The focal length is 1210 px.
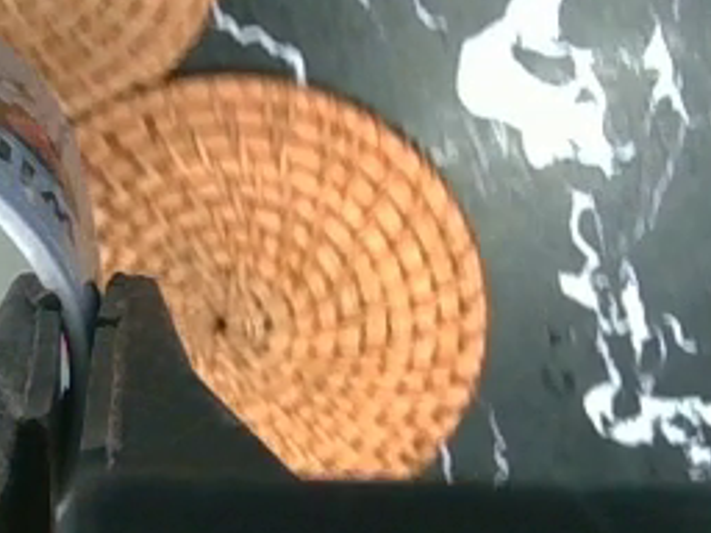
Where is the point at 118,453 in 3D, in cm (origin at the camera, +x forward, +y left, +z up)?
(8.7, 1.7, -1.4)

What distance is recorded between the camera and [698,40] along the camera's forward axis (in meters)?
0.244

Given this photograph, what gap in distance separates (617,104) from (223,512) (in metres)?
0.224

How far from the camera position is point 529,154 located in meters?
0.251

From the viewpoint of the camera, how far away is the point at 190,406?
3.89 inches

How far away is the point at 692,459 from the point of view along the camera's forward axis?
283mm

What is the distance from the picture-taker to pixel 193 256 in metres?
0.249

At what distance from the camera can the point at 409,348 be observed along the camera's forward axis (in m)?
0.262

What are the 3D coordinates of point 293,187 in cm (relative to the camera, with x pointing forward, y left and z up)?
(24.5, 1.3, 1.6)

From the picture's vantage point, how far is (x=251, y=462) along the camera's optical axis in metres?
0.088

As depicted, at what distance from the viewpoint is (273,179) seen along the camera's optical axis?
24.4 cm

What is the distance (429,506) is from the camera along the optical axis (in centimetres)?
3.6

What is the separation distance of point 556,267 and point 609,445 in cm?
4.5

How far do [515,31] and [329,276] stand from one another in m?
0.062

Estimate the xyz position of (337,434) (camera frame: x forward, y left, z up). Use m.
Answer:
(0.268, 0.005, -0.036)
